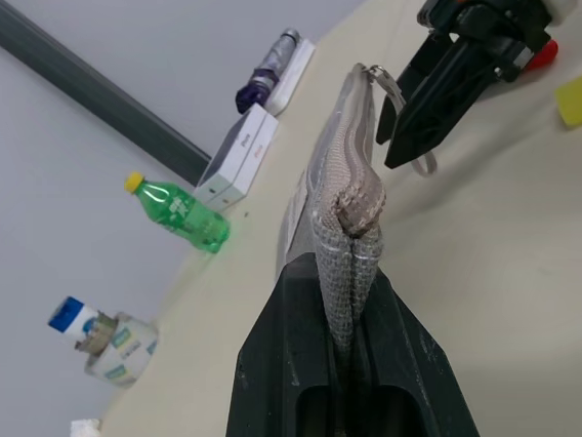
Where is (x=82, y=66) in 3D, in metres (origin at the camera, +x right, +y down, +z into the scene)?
(-0.456, -0.333, 0.878)

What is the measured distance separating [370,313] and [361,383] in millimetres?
11

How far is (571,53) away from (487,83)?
80 millimetres

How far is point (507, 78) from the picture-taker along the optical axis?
21.5 centimetres

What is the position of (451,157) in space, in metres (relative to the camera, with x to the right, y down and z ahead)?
(0.110, -0.042, 0.279)

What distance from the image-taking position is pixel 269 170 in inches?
23.11

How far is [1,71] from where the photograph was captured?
2.756 ft

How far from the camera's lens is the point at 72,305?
51.3 centimetres

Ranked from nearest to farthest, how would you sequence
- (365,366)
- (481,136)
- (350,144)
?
(365,366), (350,144), (481,136)

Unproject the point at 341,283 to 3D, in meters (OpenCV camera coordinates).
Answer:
(0.008, 0.010, 0.064)

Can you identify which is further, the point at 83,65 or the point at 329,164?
the point at 83,65

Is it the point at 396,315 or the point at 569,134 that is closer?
the point at 396,315

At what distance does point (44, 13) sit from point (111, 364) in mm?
798

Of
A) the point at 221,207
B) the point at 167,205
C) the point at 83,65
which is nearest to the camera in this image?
the point at 167,205

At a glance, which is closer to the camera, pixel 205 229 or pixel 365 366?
pixel 365 366

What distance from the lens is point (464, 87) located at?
214 mm

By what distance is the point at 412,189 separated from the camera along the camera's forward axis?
290 mm

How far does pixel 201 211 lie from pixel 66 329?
0.23m

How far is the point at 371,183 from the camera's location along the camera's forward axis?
68 millimetres

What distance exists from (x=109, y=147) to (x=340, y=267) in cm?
97.7

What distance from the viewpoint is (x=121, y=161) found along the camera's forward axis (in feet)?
3.06

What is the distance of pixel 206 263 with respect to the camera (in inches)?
22.78

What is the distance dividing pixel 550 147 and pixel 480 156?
0.04 meters
